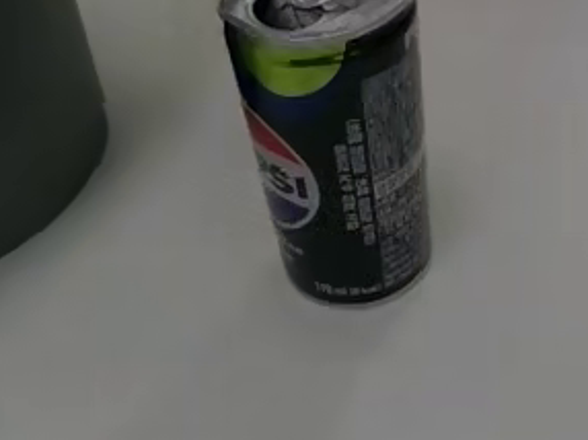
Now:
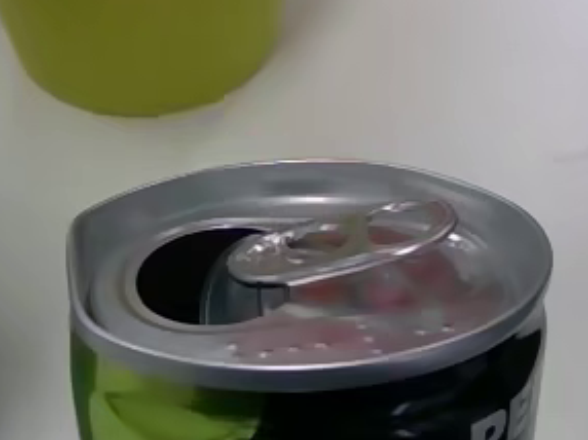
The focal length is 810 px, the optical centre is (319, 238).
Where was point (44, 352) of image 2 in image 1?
[185, 101]
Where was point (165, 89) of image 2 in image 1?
out of view
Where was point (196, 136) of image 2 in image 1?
out of view
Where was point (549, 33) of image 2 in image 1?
out of view
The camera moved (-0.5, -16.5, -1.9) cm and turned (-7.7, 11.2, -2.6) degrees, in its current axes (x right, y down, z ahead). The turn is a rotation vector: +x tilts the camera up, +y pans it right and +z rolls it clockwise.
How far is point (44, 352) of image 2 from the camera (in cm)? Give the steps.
Match in image 1: (185, 101)
Lens distortion: small
Corrected for the turn = (185, 101) rotated by (7.7, -11.2, 2.6) degrees = (16, -36)
Shift in y = -36 - 352 = -388 px
Pixels from centre = -36 - 238 = -274 px
Depth = (focal length * move down - pixels from centre * move ahead) / shift = (810 * (-16.5) - (-274) * (-1.9)) / (-388) = (-13365 - 520.6) / (-388) = -13885.6 / (-388) = 35.8 cm
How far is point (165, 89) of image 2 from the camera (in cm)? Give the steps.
Match in image 1: out of view, so can't triangulate
Depth by eye: about 43.0 cm
